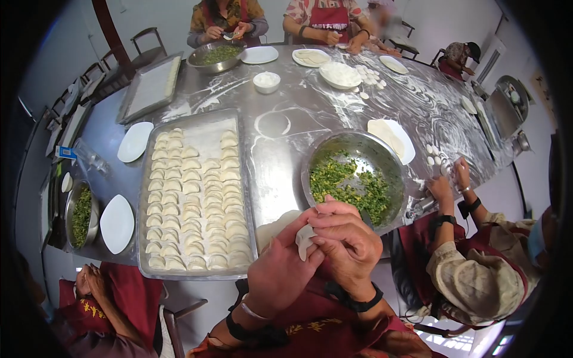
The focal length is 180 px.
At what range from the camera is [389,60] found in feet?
2.67

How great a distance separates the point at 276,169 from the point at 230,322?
1.287ft

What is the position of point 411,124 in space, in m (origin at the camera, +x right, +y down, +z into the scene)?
(0.529, -0.215, 0.609)

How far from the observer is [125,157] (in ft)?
1.67

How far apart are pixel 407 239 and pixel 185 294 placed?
124.3 centimetres

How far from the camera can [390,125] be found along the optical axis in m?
0.56

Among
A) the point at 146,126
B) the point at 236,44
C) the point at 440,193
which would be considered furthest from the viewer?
the point at 236,44

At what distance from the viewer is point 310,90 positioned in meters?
0.65

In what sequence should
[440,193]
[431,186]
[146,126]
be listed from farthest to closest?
1. [146,126]
2. [431,186]
3. [440,193]

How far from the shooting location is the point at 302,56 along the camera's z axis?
0.74 metres

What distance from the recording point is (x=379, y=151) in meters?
0.47

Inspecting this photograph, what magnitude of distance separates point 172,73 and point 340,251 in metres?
0.97

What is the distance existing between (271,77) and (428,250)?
0.85 m

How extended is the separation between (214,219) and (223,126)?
0.30 m

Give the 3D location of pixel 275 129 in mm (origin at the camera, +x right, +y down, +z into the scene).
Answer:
(-29, -146, 562)

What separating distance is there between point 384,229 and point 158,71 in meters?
1.34

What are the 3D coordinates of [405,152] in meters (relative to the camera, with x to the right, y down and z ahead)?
(0.413, -0.081, 0.524)

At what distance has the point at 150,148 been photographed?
504mm

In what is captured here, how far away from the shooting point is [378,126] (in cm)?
55.4

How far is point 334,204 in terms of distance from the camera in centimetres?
21.6

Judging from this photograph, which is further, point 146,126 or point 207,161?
point 146,126

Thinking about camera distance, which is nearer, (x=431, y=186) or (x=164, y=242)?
(x=164, y=242)

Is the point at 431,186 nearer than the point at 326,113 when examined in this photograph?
Yes
